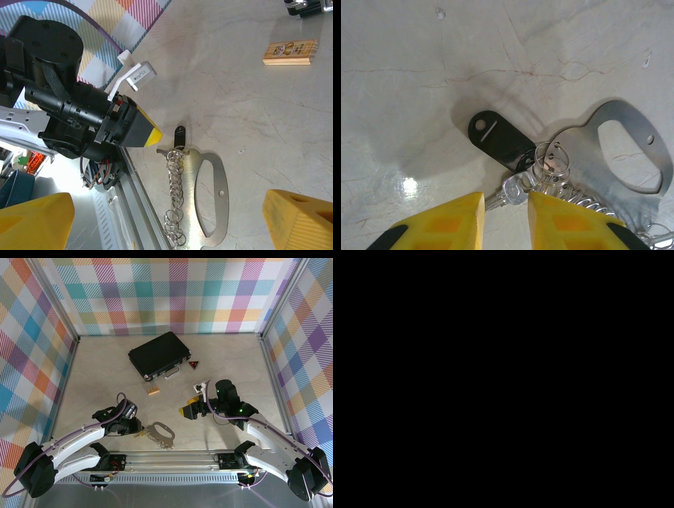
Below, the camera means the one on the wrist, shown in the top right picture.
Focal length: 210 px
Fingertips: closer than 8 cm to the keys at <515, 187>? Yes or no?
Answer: yes
